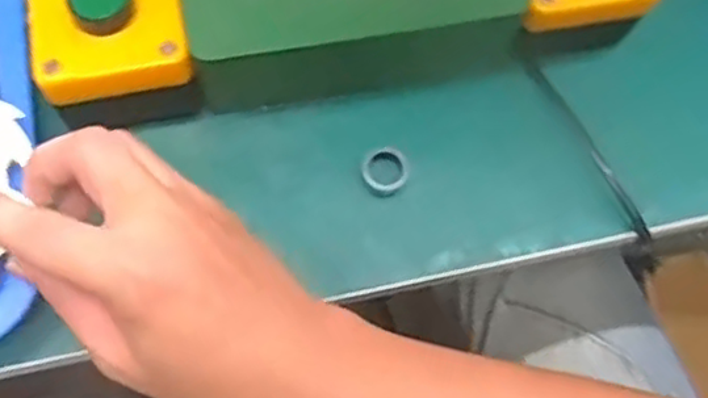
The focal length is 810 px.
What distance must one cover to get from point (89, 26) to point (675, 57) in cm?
35.0

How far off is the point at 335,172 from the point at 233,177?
0.05 meters

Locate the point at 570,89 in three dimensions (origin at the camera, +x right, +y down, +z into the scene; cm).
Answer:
(14.3, -7.3, 53.8)

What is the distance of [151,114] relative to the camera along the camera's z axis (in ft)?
1.30

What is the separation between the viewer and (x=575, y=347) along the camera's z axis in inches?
22.53

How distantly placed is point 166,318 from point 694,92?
367mm

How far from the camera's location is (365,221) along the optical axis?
0.40 m

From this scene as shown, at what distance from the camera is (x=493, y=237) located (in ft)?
1.31

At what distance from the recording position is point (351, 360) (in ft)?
1.08

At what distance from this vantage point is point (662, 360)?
583 millimetres

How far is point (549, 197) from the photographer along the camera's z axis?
40.1 centimetres

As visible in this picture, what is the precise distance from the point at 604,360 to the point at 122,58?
1.260 ft

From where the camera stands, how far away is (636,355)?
57.3cm

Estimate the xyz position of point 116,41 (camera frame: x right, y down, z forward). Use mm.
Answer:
(-106, -70, 353)

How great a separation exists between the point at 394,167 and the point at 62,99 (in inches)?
6.25

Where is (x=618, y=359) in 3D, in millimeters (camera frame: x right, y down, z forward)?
(178, 107, 561)

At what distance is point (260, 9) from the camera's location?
374 mm

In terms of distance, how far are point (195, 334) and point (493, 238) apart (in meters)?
0.16
